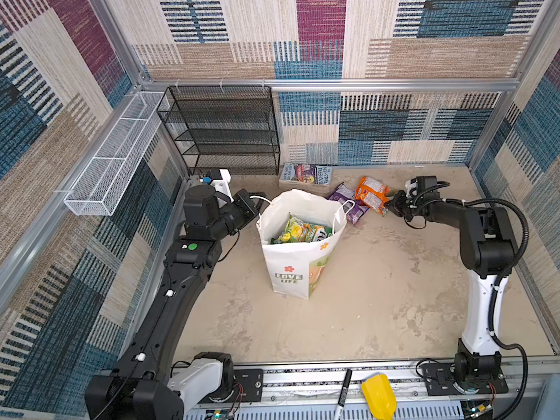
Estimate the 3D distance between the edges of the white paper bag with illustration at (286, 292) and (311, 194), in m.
0.290
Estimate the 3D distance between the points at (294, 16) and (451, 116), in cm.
66.6
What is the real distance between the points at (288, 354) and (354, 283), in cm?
28.1
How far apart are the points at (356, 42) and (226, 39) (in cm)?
37.8
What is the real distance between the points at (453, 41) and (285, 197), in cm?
69.1
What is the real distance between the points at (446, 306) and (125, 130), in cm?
106.7
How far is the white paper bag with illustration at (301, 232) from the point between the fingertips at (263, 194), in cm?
16.6
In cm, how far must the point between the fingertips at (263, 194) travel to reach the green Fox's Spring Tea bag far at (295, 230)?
15.0
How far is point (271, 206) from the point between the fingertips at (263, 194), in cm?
4.4
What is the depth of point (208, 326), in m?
0.839
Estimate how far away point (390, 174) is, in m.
1.228
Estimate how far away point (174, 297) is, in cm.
47.3
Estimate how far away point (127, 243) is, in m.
0.885
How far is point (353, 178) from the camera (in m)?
1.211
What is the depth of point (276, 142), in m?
1.136
